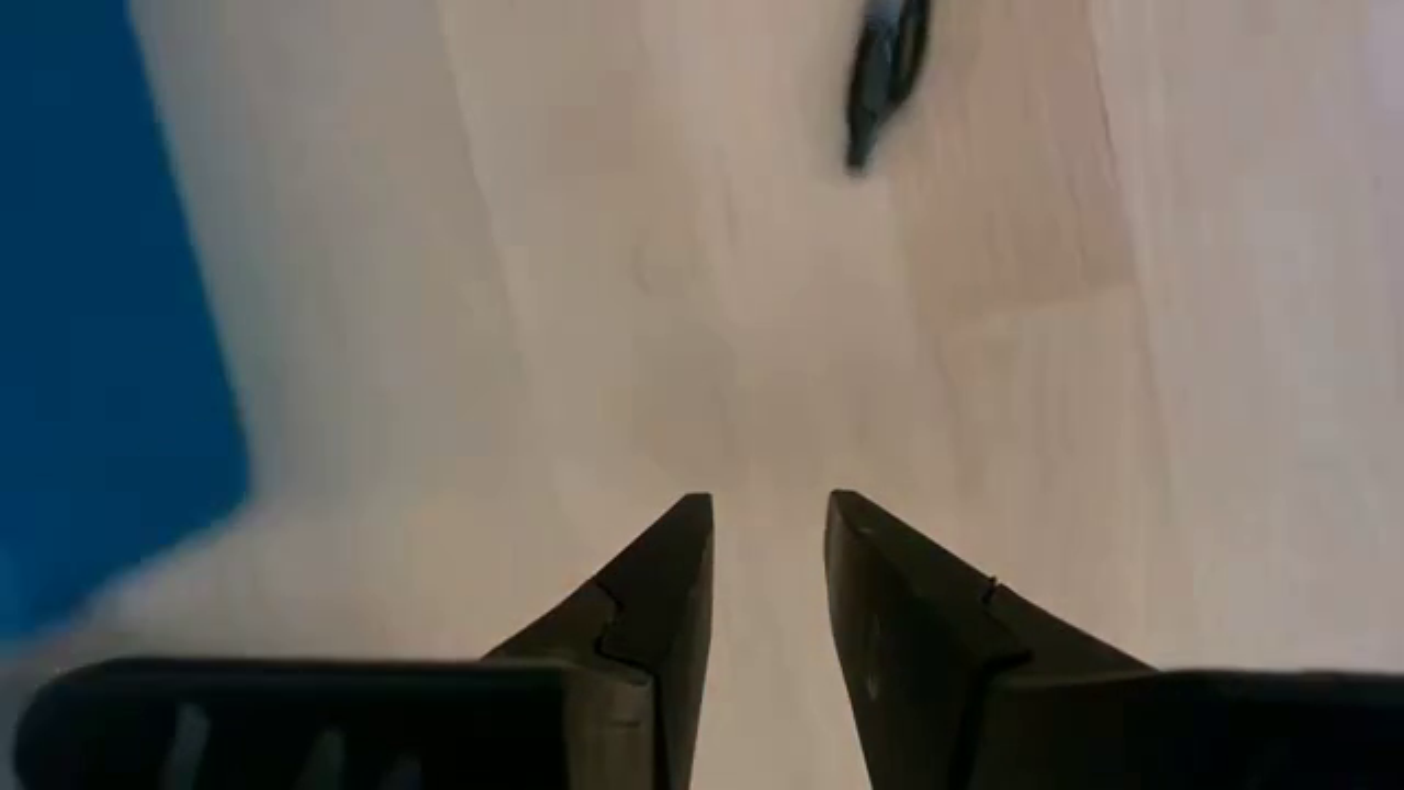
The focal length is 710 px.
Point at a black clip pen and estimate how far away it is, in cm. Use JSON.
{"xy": [880, 51], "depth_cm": 15.1}
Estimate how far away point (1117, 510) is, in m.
0.160
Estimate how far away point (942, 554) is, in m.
0.083
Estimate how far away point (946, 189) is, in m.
0.157
